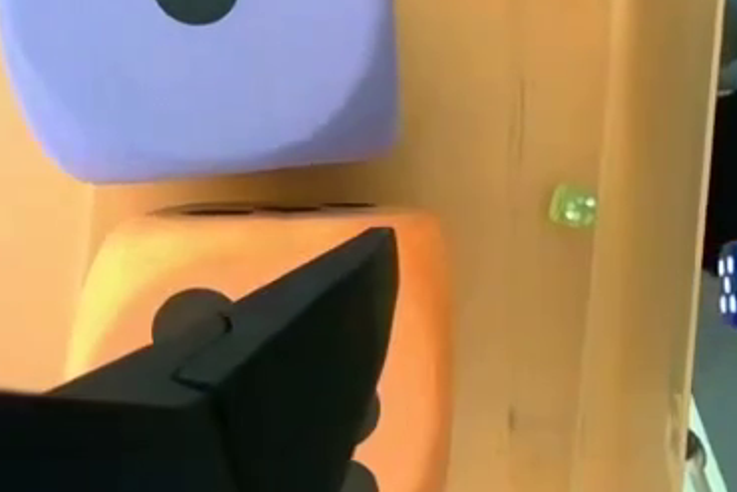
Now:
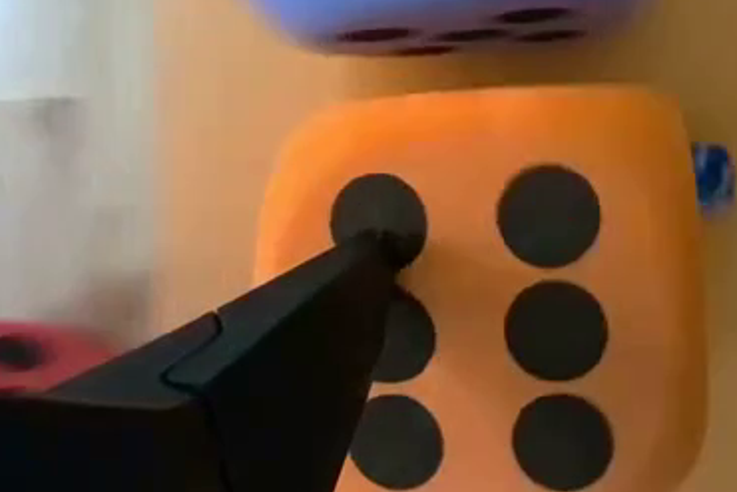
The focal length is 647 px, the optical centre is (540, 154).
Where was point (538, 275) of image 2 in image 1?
hidden
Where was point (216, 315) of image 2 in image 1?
on the gripper
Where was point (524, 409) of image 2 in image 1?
out of view
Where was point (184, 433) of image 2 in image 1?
on the gripper
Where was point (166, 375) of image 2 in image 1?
on the gripper
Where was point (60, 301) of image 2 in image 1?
out of view
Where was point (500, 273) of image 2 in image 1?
hidden
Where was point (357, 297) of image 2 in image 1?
on the gripper
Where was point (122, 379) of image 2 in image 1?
on the gripper
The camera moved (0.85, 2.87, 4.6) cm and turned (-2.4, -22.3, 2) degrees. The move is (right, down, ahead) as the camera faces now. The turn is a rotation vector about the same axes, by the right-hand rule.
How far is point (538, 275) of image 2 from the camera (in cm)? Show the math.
In image 1: hidden, so can't triangulate
Estimated depth ≈ 10.2 cm
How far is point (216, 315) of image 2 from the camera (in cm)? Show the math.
In image 1: it moves with the camera, so can't triangulate
Estimated depth ≈ 7.3 cm
